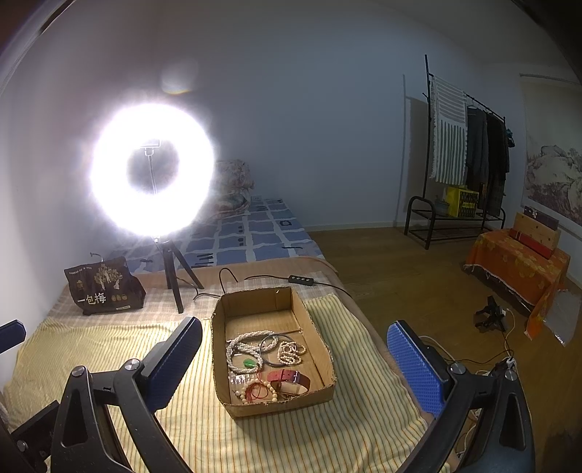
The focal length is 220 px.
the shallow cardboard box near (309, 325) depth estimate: 401 mm
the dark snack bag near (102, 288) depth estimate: 439 mm
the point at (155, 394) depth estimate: 61 mm
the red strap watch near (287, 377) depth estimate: 285 mm
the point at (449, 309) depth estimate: 940 mm
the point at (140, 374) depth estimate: 60 mm
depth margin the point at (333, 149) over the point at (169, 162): 1289 mm
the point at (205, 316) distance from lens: 491 mm
